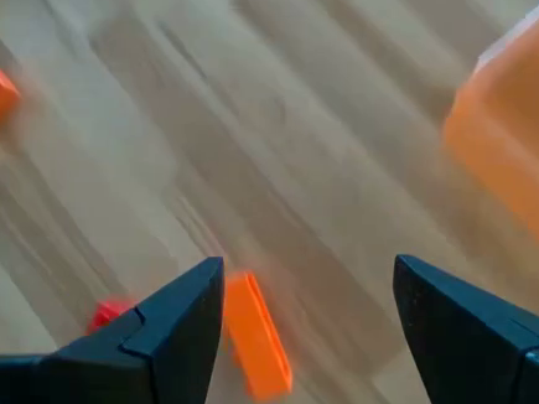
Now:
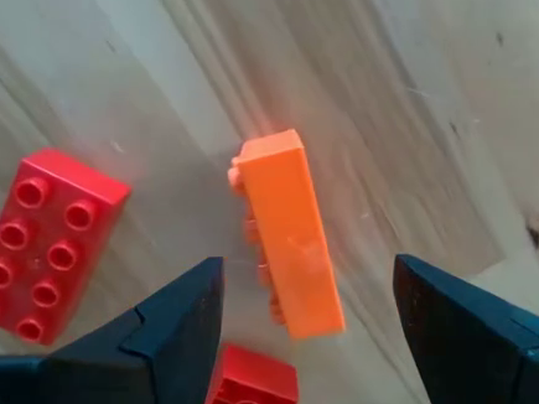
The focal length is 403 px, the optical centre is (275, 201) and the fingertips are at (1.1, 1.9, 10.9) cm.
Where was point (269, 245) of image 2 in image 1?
[235, 336]
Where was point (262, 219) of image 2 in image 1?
[229, 319]
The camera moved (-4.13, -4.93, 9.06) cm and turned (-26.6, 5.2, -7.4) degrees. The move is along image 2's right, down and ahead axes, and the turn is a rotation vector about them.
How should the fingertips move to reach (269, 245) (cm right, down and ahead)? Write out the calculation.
In image 1: (235, 336)
Lens distortion: small
With the camera's turn undone = (235, 336) rotated by (26.6, -5.2, 7.4) degrees = (195, 136)
Parallax in y = 136 - 245 = -109 px
Pixels from centre = 136 - 201 = -65 px
Depth = (focal length × move down - pixels from centre × move ahead) / parallax = (403 × (-4.93) - (-65) × 9.06) / (-109) = (-1986.79 - (-588.9)) / (-109) = -1397.89 / (-109) = 12.8 cm
Right of the camera = (x - centre x) × depth / focal length = (269 - 275) × 12.8 / 403 = -0.2 cm
Down from the camera = (y - centre y) × depth / focal length = (245 - 201) × 12.8 / 403 = 1.4 cm
From the fingertips = (right, down, depth) - fingertips = (-0.2, 1.4, 12.8) - (1.1, 1.9, 10.9) = (-1.3, -0.5, 1.9) cm
If I closed now, would that point be between the fingertips? no
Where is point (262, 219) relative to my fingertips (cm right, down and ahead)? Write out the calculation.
In image 1: (229, 319)
Lens distortion: small
With the camera's turn undone = (229, 319) rotated by (26.6, -5.2, 7.4) degrees = (190, 119)
Parallax in y = 119 - 219 = -100 px
Pixels from centre = 119 - 201 = -82 px
Depth = (focal length × move down - pixels from centre × move ahead) / parallax = (403 × (-4.93) - (-82) × 9.06) / (-100) = (-1986.79 - (-742.92)) / (-100) = -1243.87 / (-100) = 12.4 cm
Right of the camera = (x - centre x) × depth / focal length = (262 - 275) × 12.4 / 403 = -0.4 cm
Down from the camera = (y - centre y) × depth / focal length = (219 - 201) × 12.4 / 403 = 0.6 cm
From the fingertips = (right, down, depth) - fingertips = (-0.4, 0.6, 12.4) - (1.1, 1.9, 10.9) = (-1.5, -1.3, 1.5) cm
If I closed now, would that point be between the fingertips? no
